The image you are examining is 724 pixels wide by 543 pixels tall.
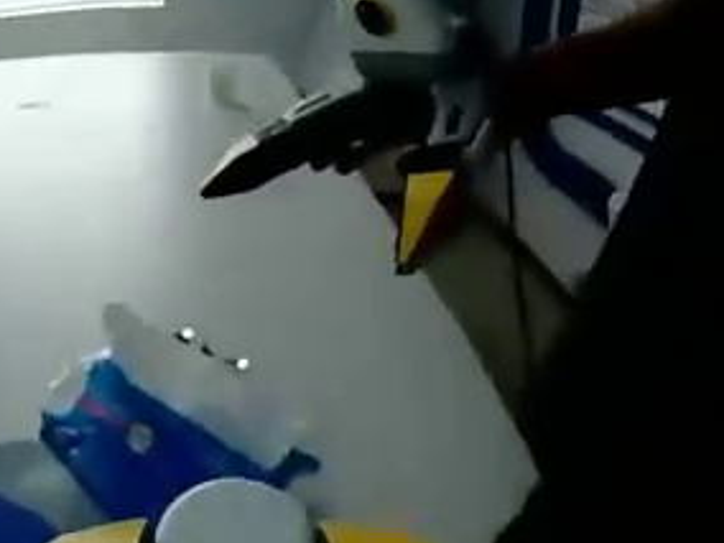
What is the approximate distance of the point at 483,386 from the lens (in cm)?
40.5

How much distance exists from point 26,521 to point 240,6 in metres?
1.93

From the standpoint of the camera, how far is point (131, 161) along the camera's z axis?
0.69m

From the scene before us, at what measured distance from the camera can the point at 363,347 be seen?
0.42 meters

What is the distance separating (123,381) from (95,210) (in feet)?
1.19

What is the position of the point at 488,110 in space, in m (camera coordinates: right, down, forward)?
(0.074, -0.090, 0.296)

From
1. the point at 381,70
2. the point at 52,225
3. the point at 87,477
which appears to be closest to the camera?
the point at 87,477

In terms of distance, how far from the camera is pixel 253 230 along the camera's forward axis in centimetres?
56.1

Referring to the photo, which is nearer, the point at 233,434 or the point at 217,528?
the point at 217,528

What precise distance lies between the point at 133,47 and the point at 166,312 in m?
1.72

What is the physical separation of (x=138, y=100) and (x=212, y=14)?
101.9 cm

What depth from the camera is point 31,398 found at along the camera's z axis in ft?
1.05

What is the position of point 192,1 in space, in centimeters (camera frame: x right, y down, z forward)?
(-58.2, -99.1, 172.6)

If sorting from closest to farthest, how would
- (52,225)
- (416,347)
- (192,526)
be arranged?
(192,526)
(416,347)
(52,225)

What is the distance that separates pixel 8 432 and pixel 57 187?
1.354ft

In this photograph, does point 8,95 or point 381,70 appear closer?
point 381,70

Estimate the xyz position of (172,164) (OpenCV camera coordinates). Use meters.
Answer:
(-0.254, -0.146, 0.690)

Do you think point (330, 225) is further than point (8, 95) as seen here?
No

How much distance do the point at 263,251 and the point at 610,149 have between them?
1.65m

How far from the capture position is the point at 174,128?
0.82 m

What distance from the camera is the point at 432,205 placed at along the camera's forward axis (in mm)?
276

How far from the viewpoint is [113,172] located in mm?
658

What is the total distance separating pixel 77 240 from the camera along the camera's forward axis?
1.646ft
